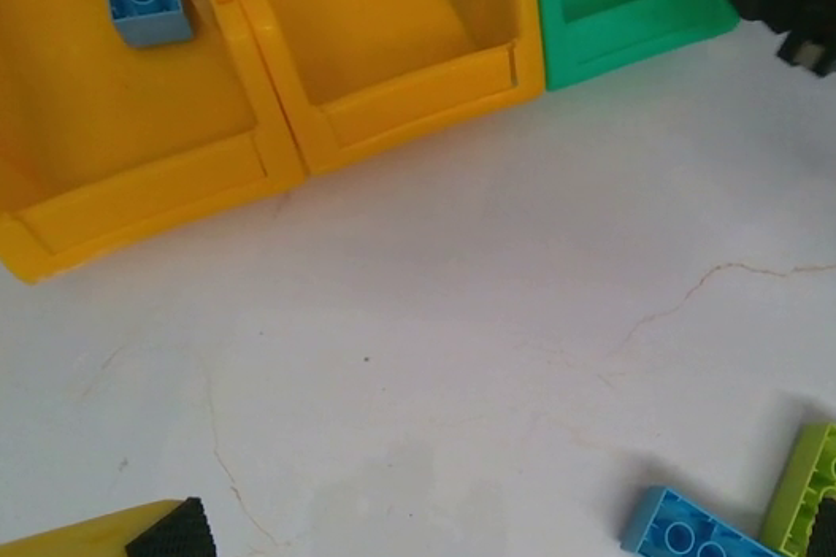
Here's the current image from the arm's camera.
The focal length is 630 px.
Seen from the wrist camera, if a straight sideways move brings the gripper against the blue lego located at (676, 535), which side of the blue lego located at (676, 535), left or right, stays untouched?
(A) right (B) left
(A)
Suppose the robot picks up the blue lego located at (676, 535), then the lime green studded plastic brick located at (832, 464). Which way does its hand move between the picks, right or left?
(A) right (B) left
(A)
